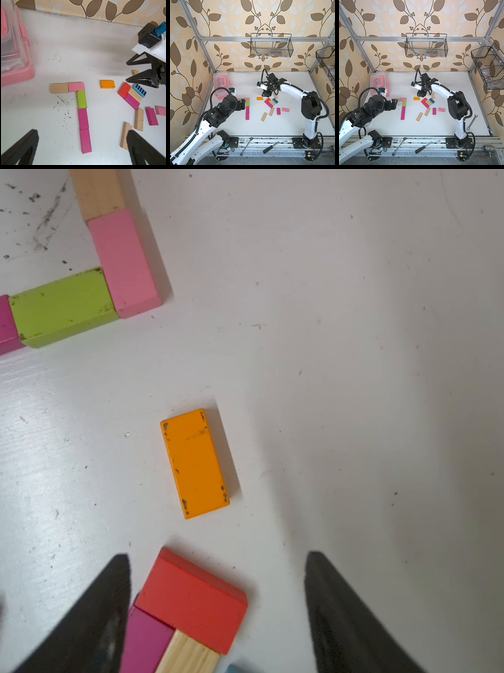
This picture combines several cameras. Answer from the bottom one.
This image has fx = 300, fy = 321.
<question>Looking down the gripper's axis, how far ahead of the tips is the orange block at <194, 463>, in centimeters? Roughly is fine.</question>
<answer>9 centimeters</answer>
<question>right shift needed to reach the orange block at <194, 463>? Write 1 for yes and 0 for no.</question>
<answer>0</answer>
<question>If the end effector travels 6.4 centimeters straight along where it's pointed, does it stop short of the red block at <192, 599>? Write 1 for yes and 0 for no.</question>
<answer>0</answer>
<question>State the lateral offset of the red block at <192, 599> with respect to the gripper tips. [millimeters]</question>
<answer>left by 12 millimeters</answer>
